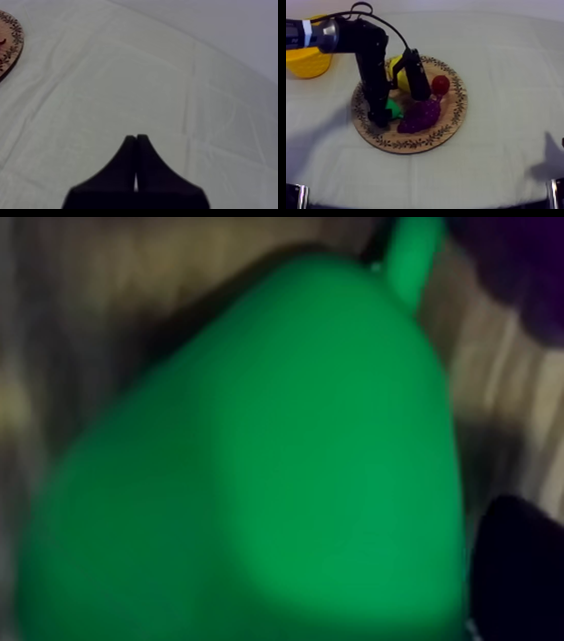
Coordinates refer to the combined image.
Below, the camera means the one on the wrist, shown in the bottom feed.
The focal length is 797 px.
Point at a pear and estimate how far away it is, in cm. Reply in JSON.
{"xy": [274, 608], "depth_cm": 9.9}
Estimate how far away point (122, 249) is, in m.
0.134
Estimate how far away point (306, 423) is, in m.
0.104
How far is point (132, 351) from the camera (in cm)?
14.3
